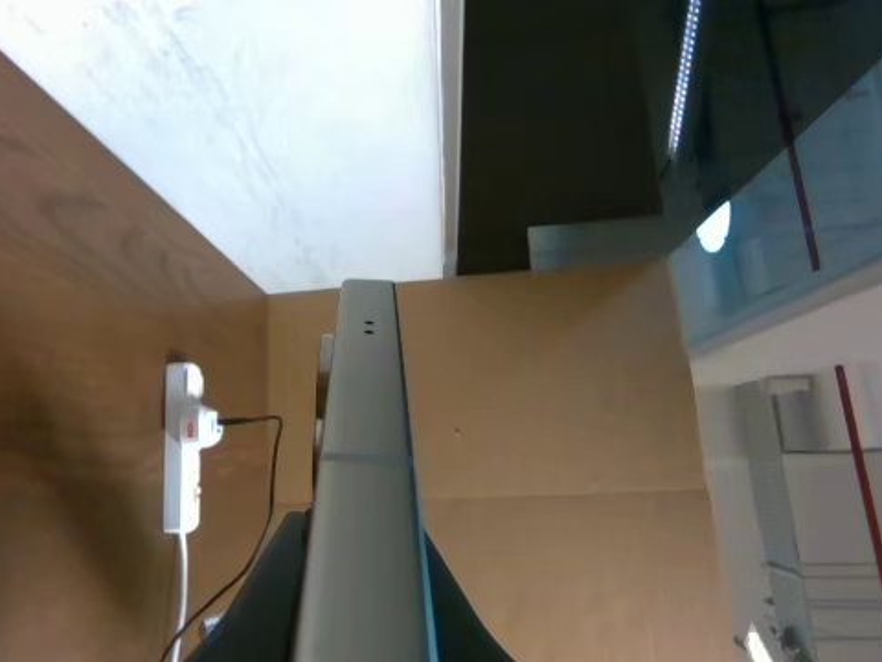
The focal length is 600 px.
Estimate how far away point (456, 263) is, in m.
1.115
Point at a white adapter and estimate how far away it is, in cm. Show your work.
Position in the image: (192, 420)
Endpoints: (192, 363), (192, 530)
Size in pixels = 530 − 363 = 167 px
True size ≈ 20.6 cm
Depth = focal length × true size / size in pixels = 600 × 20.6 / 167 = 74.0 cm
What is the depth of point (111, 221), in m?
0.641
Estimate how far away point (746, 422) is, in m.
2.984
